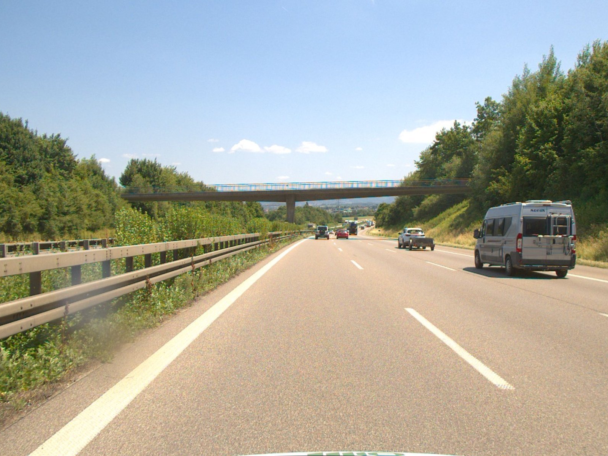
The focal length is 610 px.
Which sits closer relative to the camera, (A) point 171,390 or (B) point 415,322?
(A) point 171,390

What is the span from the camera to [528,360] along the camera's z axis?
7.05 m

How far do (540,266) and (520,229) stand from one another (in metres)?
1.48

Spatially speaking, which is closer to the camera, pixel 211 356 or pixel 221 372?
pixel 221 372

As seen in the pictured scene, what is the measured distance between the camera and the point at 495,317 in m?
10.5

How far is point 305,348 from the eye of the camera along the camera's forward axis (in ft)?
25.4

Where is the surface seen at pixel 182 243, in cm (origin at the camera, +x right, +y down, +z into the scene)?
(-299, 37, 1524)

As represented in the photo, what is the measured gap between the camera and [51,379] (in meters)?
5.88

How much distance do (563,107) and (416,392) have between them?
56.7 meters

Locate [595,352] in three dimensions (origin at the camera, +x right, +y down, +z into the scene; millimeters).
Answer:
(3653, 1494, 7594)

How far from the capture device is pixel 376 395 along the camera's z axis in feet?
18.4

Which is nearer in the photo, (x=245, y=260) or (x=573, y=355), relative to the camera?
(x=573, y=355)

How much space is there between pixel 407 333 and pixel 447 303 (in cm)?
389

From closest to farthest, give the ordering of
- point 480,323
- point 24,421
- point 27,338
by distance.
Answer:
point 24,421
point 27,338
point 480,323

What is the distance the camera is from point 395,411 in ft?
16.7

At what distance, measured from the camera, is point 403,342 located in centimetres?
821

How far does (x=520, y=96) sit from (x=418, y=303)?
223 feet

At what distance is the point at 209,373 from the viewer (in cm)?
633

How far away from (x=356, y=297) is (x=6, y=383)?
8.82 metres

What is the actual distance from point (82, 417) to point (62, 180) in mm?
62864

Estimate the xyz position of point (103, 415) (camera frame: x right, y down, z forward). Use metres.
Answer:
(-1.58, 1.41, 4.91)

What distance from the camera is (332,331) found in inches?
351

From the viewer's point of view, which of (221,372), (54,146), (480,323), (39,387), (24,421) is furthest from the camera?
(54,146)
